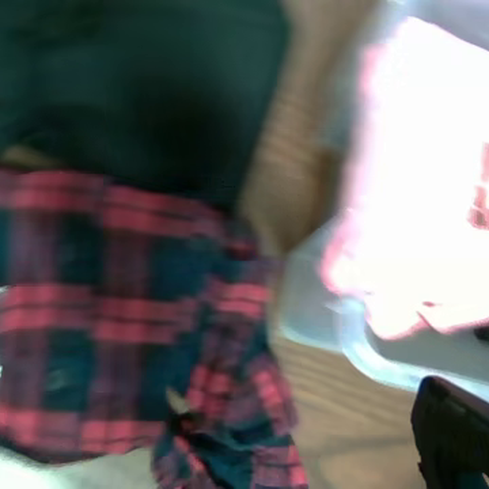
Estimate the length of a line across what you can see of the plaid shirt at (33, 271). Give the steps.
Real span: about 17.1 cm
Endpoints: (24, 452), (38, 171)
Apparent span = sqrt((38 - 24)^2 + (452 - 171)^2) = 281 px
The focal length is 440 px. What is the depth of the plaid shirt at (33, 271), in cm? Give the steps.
Depth = focal length * real span / apparent span = 440 * 17.1 / 281 = 26.8 cm
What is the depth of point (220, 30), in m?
0.33
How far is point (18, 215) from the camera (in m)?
0.27
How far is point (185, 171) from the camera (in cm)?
31.4
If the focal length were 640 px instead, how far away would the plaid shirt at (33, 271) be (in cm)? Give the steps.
Depth = focal length * real span / apparent span = 640 * 17.1 / 281 = 38.9 cm
